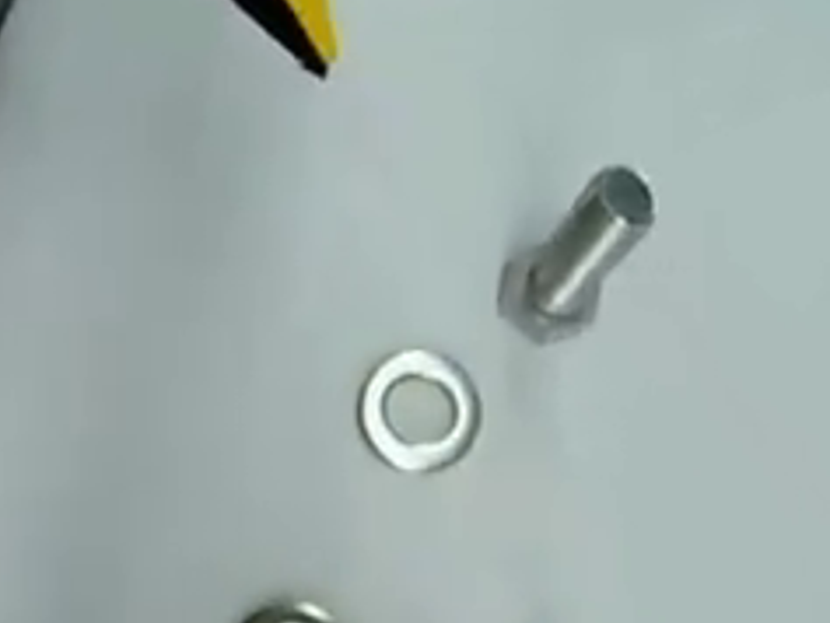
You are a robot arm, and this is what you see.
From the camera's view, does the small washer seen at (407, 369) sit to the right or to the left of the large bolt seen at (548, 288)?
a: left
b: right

a

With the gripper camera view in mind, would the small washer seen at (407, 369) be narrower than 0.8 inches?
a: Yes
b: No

b

